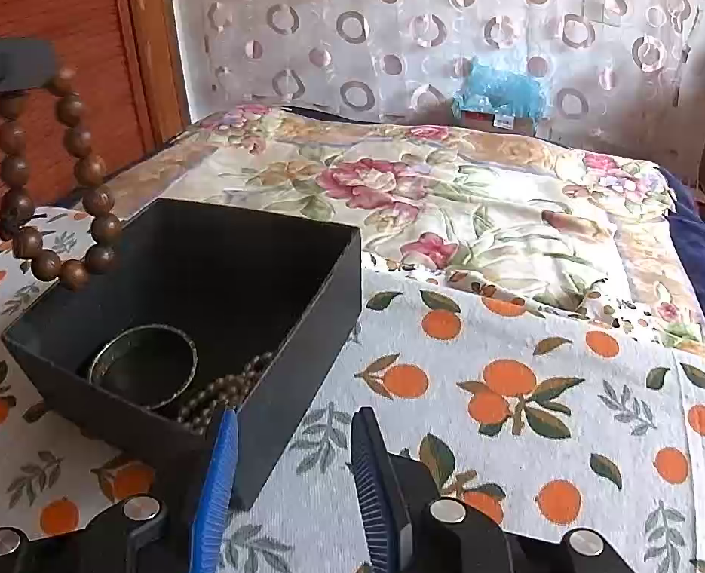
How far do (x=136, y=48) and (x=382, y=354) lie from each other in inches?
50.63

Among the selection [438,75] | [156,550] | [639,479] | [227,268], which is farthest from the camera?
[438,75]

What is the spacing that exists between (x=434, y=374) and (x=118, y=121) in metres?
1.245

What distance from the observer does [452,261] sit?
2.585 feet

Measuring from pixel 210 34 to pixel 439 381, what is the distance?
88.71 inches

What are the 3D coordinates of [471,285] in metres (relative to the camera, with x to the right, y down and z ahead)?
(0.183, -0.003, 0.696)

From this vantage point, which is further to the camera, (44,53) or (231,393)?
(231,393)

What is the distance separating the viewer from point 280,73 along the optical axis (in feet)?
6.571

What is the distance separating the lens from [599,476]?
174 millimetres

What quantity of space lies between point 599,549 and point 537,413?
0.476 feet

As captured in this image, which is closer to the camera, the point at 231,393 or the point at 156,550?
the point at 156,550

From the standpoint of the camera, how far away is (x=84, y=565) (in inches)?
2.09

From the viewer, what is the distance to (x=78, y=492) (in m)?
0.167

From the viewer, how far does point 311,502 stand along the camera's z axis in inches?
6.78

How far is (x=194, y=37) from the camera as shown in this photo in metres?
1.964

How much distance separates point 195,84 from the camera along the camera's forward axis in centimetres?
212.3

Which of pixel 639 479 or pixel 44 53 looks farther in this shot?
pixel 639 479

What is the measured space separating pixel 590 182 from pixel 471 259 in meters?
0.554

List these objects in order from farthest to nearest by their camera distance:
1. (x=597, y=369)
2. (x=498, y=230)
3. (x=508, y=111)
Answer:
(x=508, y=111)
(x=498, y=230)
(x=597, y=369)

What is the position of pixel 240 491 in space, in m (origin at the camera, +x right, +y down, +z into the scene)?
(-0.039, 0.075, 0.155)

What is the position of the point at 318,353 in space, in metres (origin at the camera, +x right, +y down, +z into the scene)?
(-0.015, 0.029, 0.200)

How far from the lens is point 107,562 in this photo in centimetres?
5.5

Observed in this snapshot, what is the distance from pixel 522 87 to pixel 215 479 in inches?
78.01
